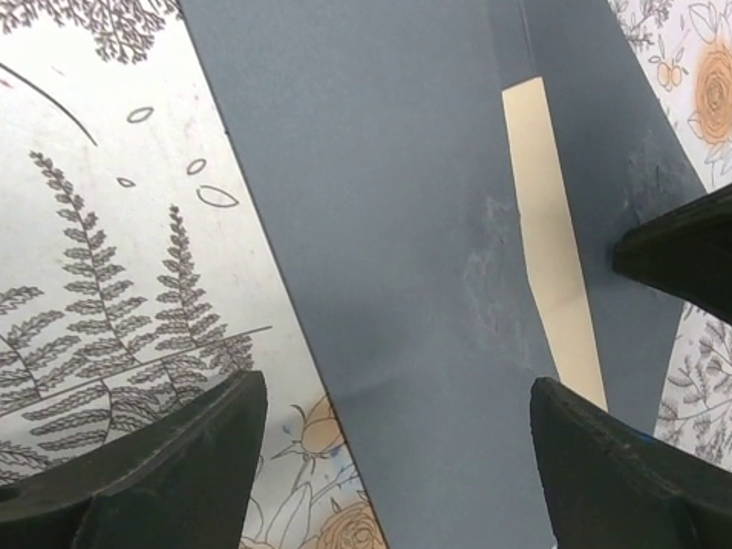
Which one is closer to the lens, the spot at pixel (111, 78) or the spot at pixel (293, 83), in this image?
the spot at pixel (111, 78)
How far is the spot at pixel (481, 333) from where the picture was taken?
0.195 m
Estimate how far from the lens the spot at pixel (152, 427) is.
0.105 m
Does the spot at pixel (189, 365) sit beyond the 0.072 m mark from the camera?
yep
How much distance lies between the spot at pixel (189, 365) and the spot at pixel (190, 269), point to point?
0.023 m
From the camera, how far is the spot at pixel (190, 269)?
0.142 m
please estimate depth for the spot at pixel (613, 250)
0.223 m
